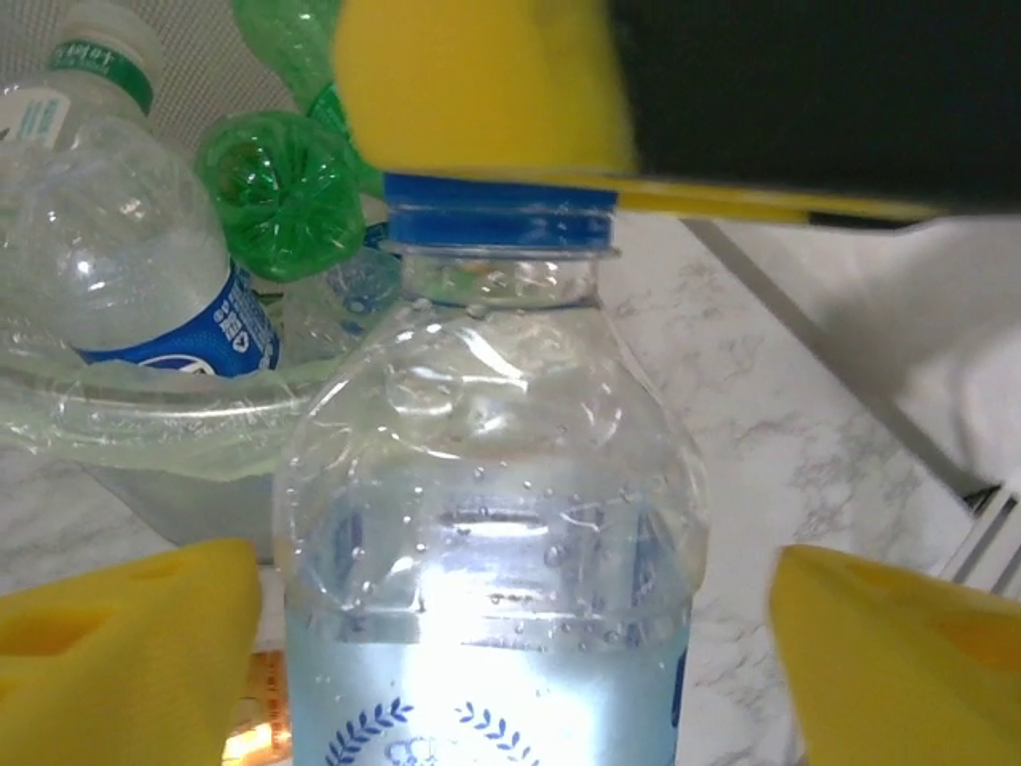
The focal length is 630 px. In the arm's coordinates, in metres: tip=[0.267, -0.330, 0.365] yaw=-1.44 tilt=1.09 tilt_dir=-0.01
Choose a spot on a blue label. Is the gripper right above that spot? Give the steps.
Blue label: at (228, 342)
Spot straight below the gripper: (514, 574)
Gap right in the image ≈ -0.074 m
Gap up in the image ≈ 0.091 m
Image right, in the arm's axes = (cos(yaw), sin(yaw)) = (cos(-1.44), sin(-1.44)) = (0.130, -0.991)
Image up, in the arm's axes = (-sin(yaw), cos(yaw)) = (0.991, 0.130)
Move = gap right * image right + gap up * image up = -0.074 * (0.130, -0.991) + 0.091 * (0.991, 0.130) = (0.081, 0.085) m
Goal = tip + move = (0.267, -0.330) + (0.081, 0.085) = (0.348, -0.245) m
Distance to move = sqrt(0.081^2 + 0.085^2) = 0.117 m
Lined up (within 0.02 m)? 0.117 >= 0.02, so no
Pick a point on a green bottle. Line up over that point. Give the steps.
Green bottle: at (275, 174)
Spot straight below the gripper: (514, 574)
Gap right in the image ≈ -0.069 m
Gap up in the image ≈ 0.148 m
Image right, in the arm's axes = (cos(yaw), sin(yaw)) = (cos(-1.44), sin(-1.44)) = (0.130, -0.991)
Image up, in the arm's axes = (-sin(yaw), cos(yaw)) = (0.991, 0.130)
Move = gap right * image right + gap up * image up = -0.069 * (0.130, -0.991) + 0.148 * (0.991, 0.130) = (0.138, 0.088) m
Goal = tip + move = (0.267, -0.330) + (0.138, 0.088) = (0.405, -0.242) m
Distance to move = sqrt(0.138^2 + 0.088^2) = 0.164 m
Lined up before moving (within 0.02 m)? 0.164 >= 0.02, so no
